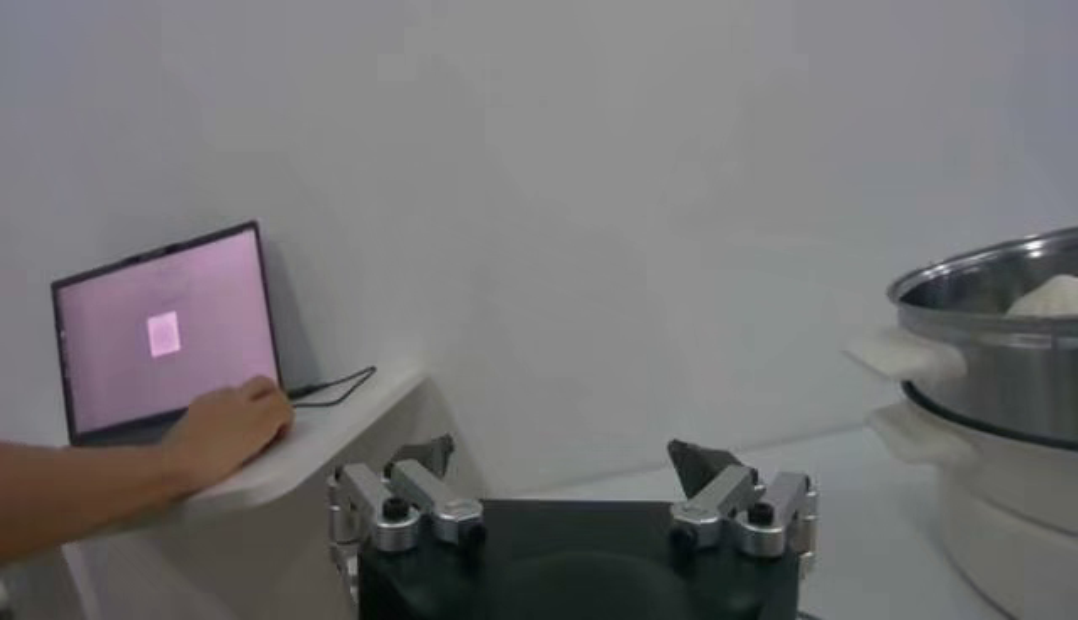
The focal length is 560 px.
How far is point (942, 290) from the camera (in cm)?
45.9
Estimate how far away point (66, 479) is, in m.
0.388
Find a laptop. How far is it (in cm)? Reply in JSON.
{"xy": [162, 315], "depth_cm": 76.1}
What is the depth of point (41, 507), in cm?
37.0
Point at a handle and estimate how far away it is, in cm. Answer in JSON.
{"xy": [918, 440], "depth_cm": 37.1}
